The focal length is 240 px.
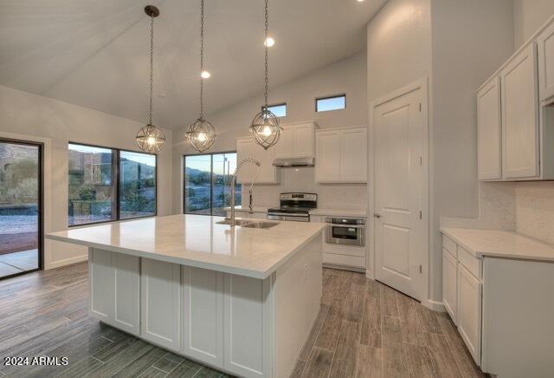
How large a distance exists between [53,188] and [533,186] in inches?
242

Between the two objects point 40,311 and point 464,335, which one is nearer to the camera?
point 464,335

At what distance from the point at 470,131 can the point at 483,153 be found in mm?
307

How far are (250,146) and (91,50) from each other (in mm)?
2738

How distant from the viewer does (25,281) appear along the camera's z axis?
11.0 ft

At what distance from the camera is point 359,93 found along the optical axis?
4363mm

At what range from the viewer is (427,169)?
266 cm

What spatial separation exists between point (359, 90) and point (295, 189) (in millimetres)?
2170

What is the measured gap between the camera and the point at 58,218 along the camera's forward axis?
12.9 feet

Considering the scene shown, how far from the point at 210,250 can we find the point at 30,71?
3853 mm

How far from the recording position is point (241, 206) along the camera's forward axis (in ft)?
16.9

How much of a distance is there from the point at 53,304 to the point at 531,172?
4671 mm

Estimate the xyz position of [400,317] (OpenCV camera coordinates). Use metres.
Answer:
(1.26, 1.31, 2.44)

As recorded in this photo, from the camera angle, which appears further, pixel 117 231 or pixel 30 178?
pixel 30 178

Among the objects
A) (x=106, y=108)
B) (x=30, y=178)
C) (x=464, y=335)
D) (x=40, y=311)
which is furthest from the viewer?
(x=106, y=108)

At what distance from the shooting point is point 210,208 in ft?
19.1

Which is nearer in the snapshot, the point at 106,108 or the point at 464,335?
the point at 464,335

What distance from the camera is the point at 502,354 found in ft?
5.29

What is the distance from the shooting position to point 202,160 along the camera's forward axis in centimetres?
591

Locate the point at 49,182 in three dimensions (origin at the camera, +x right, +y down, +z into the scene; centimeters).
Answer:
(-361, -10, 381)

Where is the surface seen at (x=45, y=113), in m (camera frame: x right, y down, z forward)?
(-3.65, -1.19, 3.78)

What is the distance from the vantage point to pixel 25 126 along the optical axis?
3.57m

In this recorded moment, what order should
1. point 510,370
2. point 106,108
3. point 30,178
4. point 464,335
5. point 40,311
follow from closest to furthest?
point 510,370, point 464,335, point 40,311, point 30,178, point 106,108
